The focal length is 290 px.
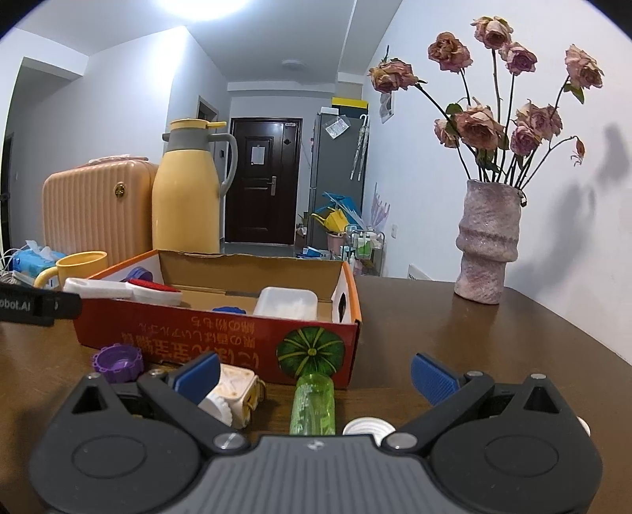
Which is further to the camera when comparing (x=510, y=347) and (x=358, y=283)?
(x=358, y=283)

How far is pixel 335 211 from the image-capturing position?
271.5cm

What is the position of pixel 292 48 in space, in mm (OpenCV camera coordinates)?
(-304, -2860, 2686)

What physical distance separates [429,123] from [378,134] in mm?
1217

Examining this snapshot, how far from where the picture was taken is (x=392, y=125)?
1920 millimetres

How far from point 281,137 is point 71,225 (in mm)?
4507

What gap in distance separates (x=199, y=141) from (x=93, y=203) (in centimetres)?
25.4

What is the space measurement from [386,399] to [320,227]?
2.924 metres

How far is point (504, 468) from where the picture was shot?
0.134 ft

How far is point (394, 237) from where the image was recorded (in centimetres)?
189.3

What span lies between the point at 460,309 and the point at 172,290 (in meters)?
0.482

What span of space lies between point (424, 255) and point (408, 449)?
4.779 ft

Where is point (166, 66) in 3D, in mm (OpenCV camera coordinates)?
(-1504, -2189, 2035)

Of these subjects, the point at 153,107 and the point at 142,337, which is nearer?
the point at 142,337

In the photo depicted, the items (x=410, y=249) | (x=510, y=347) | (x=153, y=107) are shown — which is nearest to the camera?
(x=510, y=347)

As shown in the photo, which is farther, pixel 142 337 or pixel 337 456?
pixel 142 337

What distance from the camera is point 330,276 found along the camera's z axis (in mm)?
467

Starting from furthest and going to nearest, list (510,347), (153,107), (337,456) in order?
(153,107) > (510,347) > (337,456)

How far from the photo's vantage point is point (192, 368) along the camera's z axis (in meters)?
0.102

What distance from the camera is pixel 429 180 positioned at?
1.333 metres

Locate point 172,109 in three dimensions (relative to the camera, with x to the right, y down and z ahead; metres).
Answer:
(-1.456, -1.767, 2.304)

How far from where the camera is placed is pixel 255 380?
0.736 feet

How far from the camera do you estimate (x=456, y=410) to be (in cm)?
6.7
